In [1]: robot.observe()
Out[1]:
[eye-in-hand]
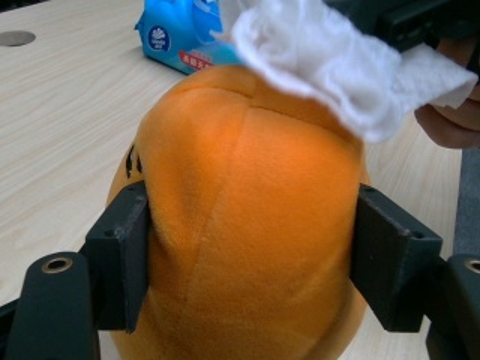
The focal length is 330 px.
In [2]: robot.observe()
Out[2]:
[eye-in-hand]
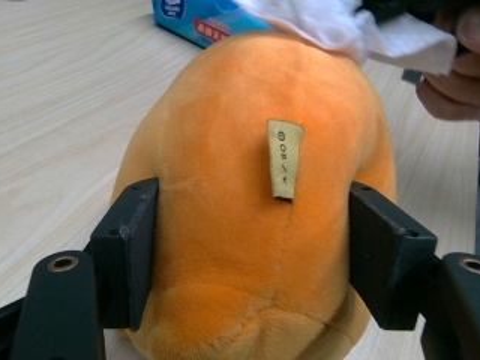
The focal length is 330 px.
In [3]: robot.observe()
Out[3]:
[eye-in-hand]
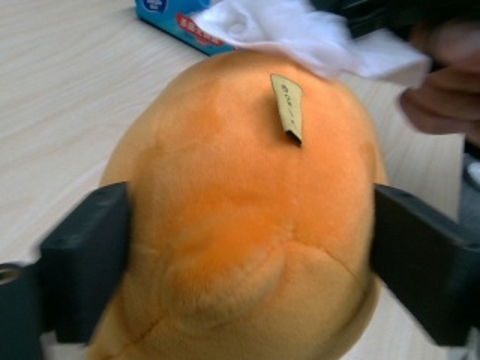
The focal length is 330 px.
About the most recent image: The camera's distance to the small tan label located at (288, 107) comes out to 3 inches.
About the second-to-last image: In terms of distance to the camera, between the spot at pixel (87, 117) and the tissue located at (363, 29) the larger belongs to the spot at pixel (87, 117).
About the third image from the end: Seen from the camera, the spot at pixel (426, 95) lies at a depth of 4 inches.
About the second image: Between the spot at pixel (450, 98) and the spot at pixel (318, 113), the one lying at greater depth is the spot at pixel (450, 98).
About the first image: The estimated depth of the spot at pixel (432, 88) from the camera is 4 inches.
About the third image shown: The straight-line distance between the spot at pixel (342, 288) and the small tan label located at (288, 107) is 2 inches.
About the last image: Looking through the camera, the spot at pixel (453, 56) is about 5 inches away.
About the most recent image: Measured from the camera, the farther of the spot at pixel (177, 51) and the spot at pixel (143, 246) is the spot at pixel (177, 51).
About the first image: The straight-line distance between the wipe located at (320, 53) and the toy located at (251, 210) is 2 inches.
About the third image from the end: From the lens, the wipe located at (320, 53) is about 3 inches away.
